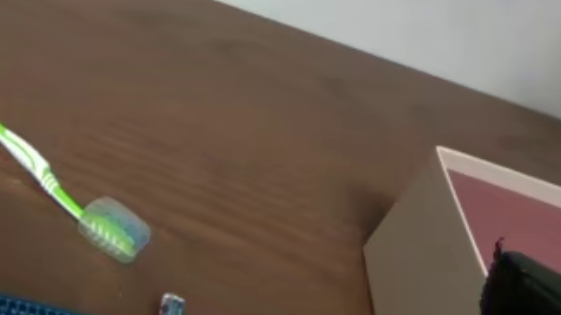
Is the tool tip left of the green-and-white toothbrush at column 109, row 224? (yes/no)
No.

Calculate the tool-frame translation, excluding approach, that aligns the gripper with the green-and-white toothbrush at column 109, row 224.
Shift 2.0 inches to the left and 4.9 inches down.

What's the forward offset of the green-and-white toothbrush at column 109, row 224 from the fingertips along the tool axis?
The green-and-white toothbrush at column 109, row 224 is 6.4 inches ahead.

